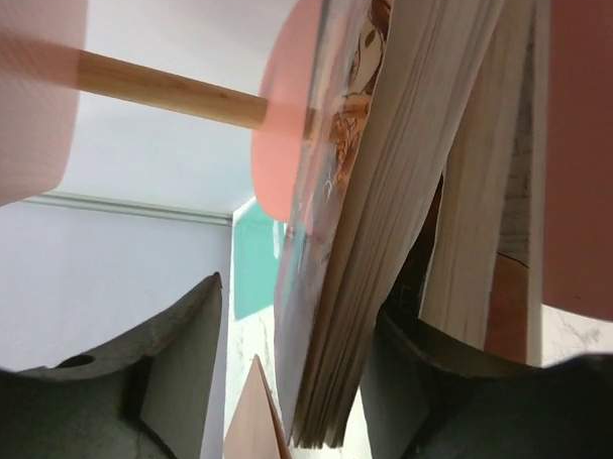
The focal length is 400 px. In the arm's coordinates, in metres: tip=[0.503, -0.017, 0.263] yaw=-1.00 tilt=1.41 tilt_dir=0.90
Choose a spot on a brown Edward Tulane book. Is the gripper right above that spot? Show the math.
Brown Edward Tulane book: at (443, 24)
Where the gripper would land: (395, 293)
Error right in the image ≈ 0.086 m
Error up in the image ≈ 0.046 m
Image right, in the arm's axes = (cos(yaw), sin(yaw)) = (cos(-1.00), sin(-1.00)) = (0.540, -0.841)
Image up, in the arm's axes = (-sin(yaw), cos(yaw)) = (0.841, 0.540)
Move = error right * image right + error up * image up = 0.086 * (0.540, -0.841) + 0.046 * (0.841, 0.540) = (0.085, -0.047) m
New position = tip + move = (0.503, -0.017) + (0.085, -0.047) = (0.588, -0.064) m
Distance to move = sqrt(0.085^2 + (-0.047)^2) = 0.097 m
Lined up (within 0.02 m)? 0.097 >= 0.02, so no
